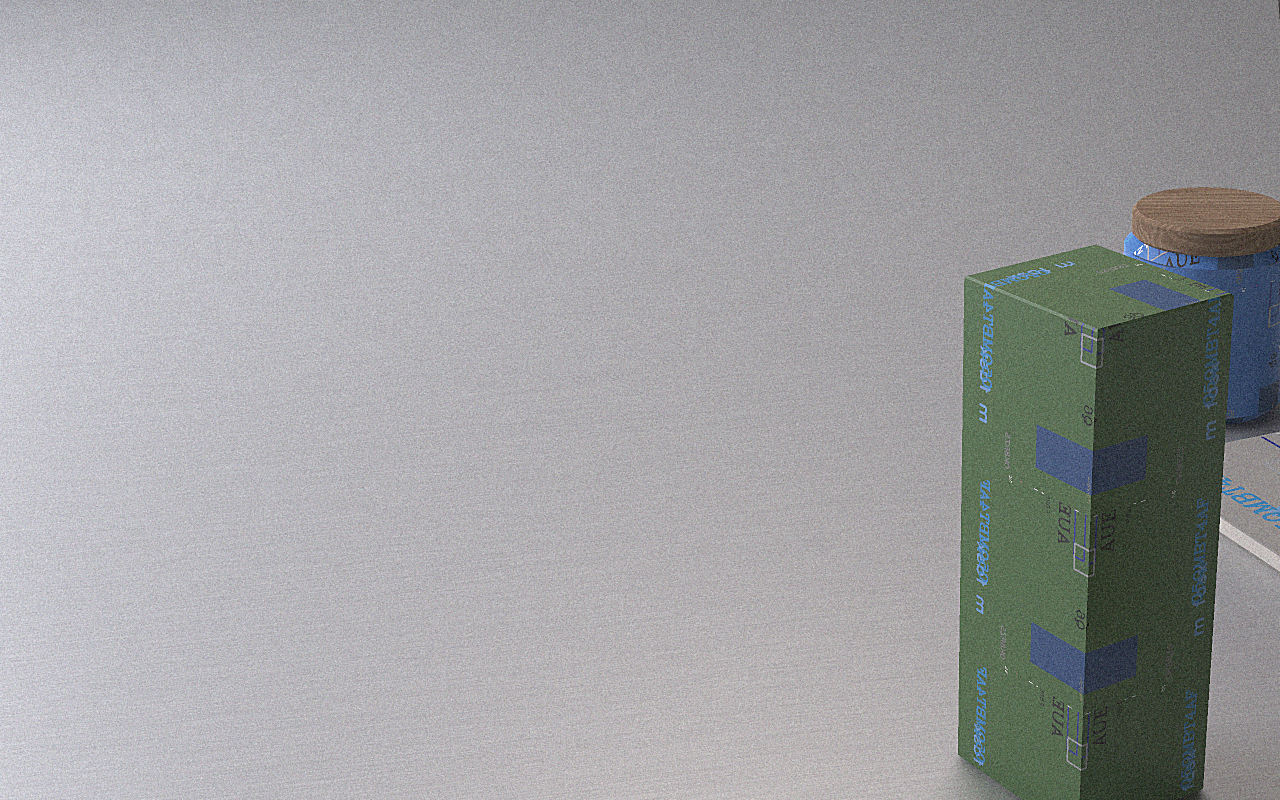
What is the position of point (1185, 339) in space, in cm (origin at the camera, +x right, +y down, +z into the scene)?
(18.6, -2.1, 73.3)

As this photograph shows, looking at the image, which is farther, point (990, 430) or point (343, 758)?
point (343, 758)

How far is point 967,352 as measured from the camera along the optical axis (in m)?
0.777

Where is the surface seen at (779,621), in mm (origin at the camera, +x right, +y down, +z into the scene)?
(62, 98, 953)

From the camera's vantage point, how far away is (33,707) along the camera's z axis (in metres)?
0.910

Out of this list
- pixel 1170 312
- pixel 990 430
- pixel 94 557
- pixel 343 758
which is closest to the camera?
pixel 1170 312

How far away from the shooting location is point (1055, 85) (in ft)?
6.026

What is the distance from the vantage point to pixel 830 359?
1.252m

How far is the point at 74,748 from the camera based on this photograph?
0.877 m

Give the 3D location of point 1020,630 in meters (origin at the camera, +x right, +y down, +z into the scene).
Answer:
(0.139, 0.084, 0.787)

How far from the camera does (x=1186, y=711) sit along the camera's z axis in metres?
0.793

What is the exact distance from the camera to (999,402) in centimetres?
76.7

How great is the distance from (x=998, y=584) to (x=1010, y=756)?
6.9 cm

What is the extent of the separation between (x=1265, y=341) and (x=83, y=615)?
610 mm

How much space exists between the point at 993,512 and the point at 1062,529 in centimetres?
3.9

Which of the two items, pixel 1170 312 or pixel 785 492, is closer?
pixel 1170 312

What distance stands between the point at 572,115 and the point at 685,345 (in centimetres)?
57.4

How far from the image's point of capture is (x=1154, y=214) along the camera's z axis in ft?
3.687

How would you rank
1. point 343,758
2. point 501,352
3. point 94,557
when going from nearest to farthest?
1. point 343,758
2. point 94,557
3. point 501,352

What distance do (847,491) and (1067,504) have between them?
1.103 ft

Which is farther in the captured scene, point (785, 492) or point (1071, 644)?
point (785, 492)

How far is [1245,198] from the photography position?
114.3 centimetres
